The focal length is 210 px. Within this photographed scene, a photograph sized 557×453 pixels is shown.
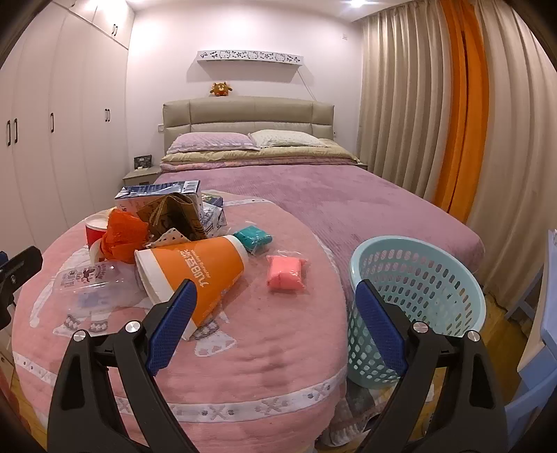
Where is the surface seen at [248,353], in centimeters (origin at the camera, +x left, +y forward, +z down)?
(2.9, 17.6, 11.9)

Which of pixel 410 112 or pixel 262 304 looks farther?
pixel 410 112

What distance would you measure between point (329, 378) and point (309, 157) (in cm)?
178.0

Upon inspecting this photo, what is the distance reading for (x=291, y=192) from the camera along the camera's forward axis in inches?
43.63

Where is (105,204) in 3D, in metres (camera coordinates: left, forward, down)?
(1.539, 1.440, -0.195)

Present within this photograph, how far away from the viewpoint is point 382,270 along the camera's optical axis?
1.345 ft

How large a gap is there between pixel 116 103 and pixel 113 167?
26.90 inches

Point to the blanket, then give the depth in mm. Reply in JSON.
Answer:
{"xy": [244, 348], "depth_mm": 180}

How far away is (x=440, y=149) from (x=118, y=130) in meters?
3.082

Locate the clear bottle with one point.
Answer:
(87, 282)

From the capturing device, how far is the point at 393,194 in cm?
119.7

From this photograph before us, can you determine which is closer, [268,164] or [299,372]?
[299,372]

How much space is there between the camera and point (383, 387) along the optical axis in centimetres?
30.8

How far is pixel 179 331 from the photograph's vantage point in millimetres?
85

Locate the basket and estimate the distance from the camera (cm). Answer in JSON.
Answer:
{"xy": [421, 264], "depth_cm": 38.4}

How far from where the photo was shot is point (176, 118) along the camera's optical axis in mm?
1785

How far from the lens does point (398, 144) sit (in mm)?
1896

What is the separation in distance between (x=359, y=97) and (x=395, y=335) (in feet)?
10.004

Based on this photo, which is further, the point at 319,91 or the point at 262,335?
the point at 319,91

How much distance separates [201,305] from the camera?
198 millimetres
